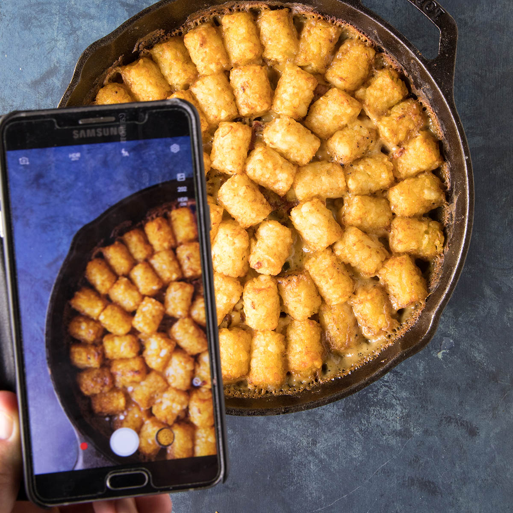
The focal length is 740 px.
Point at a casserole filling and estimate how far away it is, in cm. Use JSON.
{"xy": [302, 189], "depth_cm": 48.2}
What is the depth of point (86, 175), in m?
0.377
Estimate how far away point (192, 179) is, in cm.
37.7
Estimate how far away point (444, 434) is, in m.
0.555
